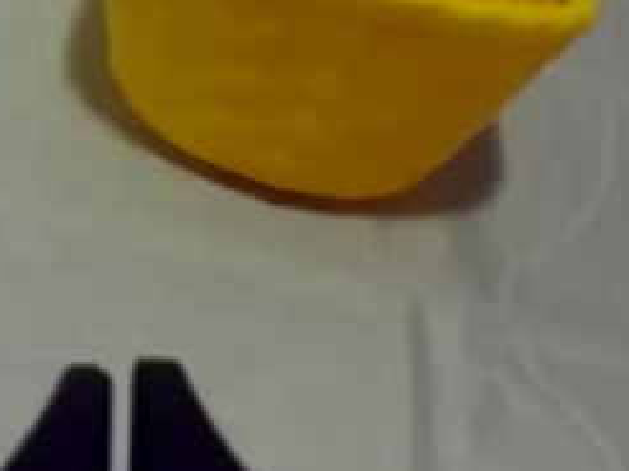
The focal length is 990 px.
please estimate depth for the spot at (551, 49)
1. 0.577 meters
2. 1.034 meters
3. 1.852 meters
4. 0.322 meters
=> 4
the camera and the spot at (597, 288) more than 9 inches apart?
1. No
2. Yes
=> 2
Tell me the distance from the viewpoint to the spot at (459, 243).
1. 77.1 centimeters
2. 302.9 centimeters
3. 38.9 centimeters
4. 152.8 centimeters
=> 3
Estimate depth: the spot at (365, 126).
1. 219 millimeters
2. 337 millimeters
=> 2
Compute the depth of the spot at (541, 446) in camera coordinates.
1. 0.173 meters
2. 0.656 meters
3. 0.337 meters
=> 3
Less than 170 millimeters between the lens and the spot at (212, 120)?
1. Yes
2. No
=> 2
